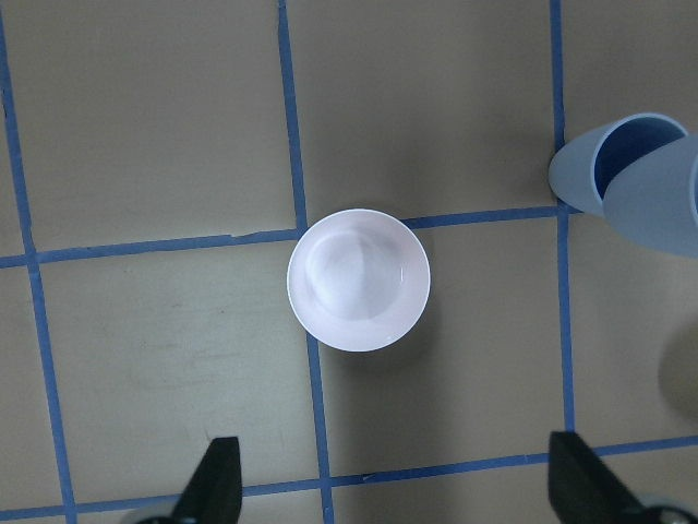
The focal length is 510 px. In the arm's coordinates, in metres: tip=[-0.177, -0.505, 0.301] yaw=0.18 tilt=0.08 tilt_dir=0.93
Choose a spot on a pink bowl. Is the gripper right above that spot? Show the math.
Pink bowl: pixel (359, 280)
Spot straight below the gripper: (348, 307)
Offset right in the image ≈ 0.010 m
Offset up in the image ≈ 0.026 m
Image right, in the arm's axes = (cos(yaw), sin(yaw)) = (cos(0.18), sin(0.18)) = (0.984, 0.179)
Image up, in the arm's axes = (-sin(yaw), cos(yaw)) = (-0.179, 0.984)
Move = offset right × image right + offset up × image up = 0.010 × (0.984, 0.179) + 0.026 × (-0.179, 0.984) = (0.005, 0.027) m
New position = tip + move = (-0.177, -0.505) + (0.005, 0.027) = (-0.172, -0.478) m
Distance to move = √(0.005² + 0.027²) = 0.027 m
Lined up (within 0.02 m)? 0.027 ≥ 0.02, so no
